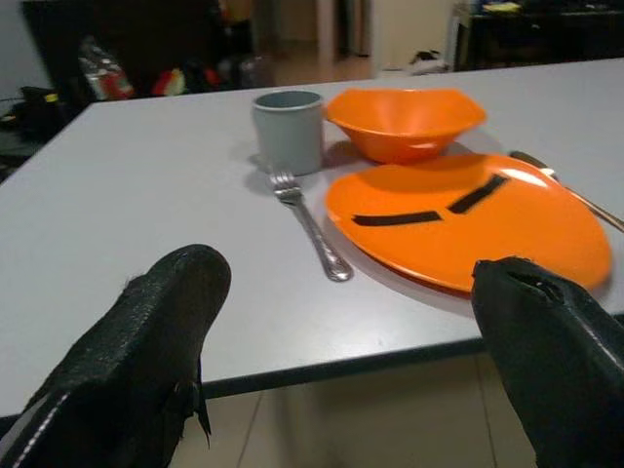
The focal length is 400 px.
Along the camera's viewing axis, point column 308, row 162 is 46.4 cm out.
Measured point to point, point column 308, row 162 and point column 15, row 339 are 31.6 cm apart.
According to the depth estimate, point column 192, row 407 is 7.8 cm from the camera.
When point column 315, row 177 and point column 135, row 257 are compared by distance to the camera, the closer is point column 135, row 257.
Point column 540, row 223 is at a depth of 35.5 cm.
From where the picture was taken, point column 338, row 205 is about 38.1 cm away.
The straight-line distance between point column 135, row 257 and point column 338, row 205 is 19.0 cm.
